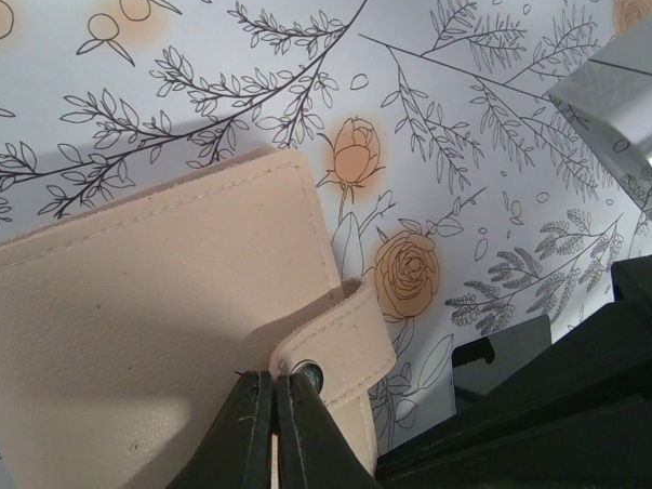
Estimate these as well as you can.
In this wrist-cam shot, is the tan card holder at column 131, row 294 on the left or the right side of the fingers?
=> Left.
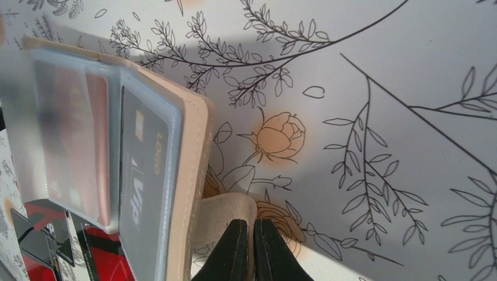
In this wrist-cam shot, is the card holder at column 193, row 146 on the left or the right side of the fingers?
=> Left.
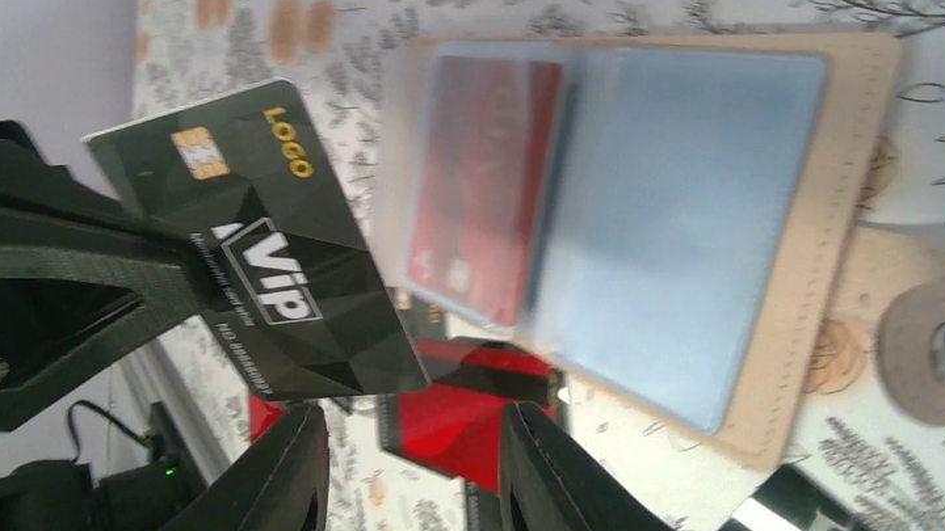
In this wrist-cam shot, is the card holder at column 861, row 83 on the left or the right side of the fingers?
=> Right.
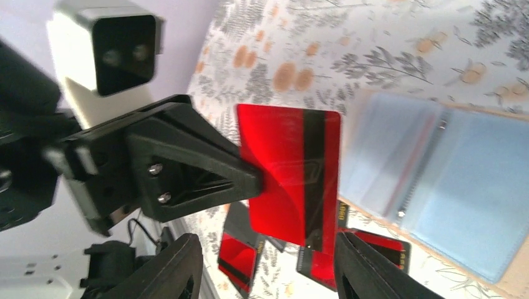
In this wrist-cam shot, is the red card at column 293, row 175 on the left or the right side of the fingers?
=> Right.
